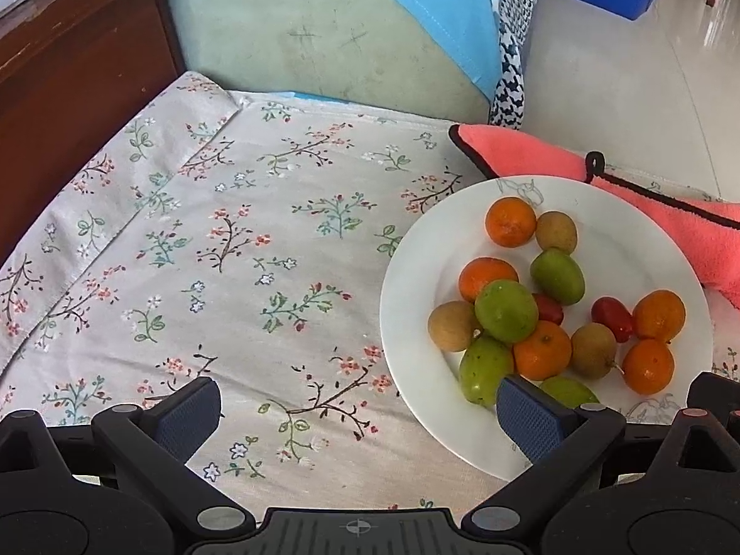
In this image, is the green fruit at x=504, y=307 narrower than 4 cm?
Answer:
yes
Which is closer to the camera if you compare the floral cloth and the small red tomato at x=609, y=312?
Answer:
small red tomato
